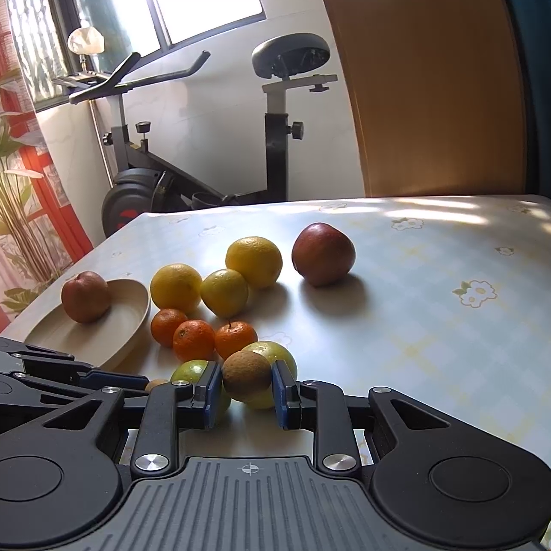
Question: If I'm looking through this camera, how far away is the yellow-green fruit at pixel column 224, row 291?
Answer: 30.4 centimetres

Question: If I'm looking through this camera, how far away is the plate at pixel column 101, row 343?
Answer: 33.9 centimetres

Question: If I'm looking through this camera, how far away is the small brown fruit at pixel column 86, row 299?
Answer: 35.8 centimetres

